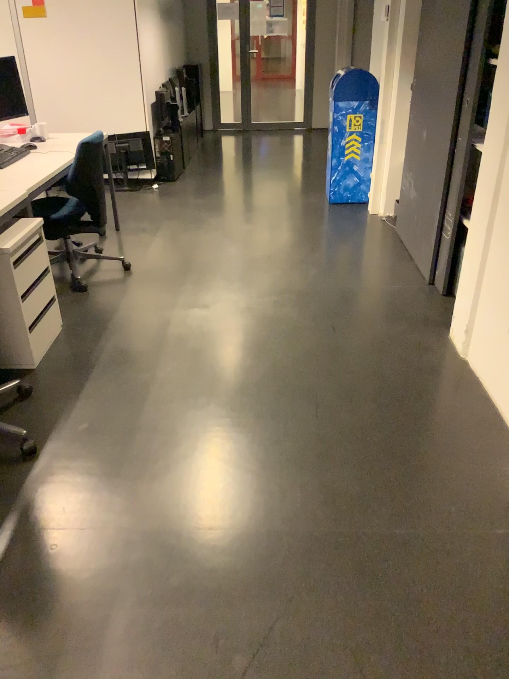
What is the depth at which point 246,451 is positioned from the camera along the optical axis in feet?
7.14

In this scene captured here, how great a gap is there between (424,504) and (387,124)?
3.36m

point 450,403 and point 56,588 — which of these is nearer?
point 56,588

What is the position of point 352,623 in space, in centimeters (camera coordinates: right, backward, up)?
(27, -155, -80)

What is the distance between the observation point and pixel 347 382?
258 cm

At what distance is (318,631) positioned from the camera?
5.01 feet

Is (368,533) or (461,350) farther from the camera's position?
(461,350)

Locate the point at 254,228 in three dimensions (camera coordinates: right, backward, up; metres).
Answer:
(0.01, -4.46, 0.82)

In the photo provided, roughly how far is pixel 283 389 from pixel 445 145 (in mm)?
1792

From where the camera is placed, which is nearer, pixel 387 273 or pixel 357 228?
pixel 387 273

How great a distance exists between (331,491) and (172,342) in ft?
4.18

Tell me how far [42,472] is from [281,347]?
1.28m

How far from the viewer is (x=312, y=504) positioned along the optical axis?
1.93 m

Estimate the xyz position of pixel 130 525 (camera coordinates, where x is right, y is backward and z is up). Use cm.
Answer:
(-41, -185, -63)

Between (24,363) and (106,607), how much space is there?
1.39 m

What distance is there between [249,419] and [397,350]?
92cm

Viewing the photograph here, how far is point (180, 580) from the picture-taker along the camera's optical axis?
1.67 metres

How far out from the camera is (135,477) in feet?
6.72

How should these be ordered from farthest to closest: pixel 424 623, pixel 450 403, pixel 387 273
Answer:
1. pixel 387 273
2. pixel 450 403
3. pixel 424 623

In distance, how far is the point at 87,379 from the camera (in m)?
2.62

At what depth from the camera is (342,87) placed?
15.5ft

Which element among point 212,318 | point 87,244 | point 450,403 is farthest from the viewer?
point 87,244

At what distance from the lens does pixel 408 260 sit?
12.7 feet
